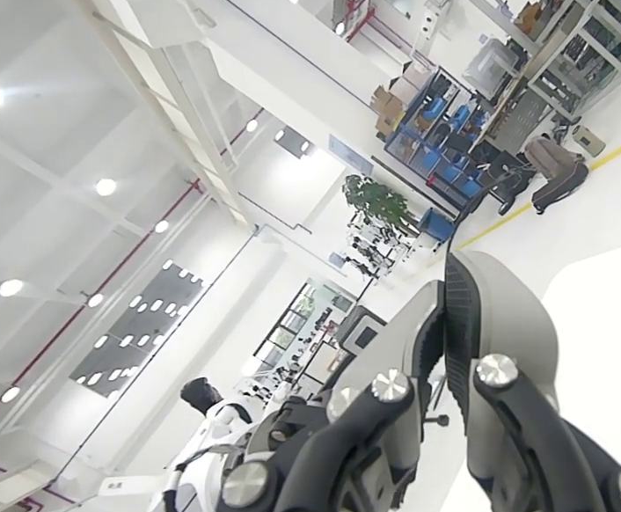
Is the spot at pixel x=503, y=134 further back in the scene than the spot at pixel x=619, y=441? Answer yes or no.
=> yes
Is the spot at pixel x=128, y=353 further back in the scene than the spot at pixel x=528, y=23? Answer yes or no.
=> yes
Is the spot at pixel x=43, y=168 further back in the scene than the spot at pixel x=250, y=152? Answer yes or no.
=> no
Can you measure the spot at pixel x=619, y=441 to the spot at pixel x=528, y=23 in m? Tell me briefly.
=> Roughly 4.54 m in a straight line.
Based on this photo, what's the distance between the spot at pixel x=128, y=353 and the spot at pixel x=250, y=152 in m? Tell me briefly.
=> About 3.95 m apart.
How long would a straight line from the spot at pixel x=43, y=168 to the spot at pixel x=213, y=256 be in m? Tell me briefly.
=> About 2.55 m.
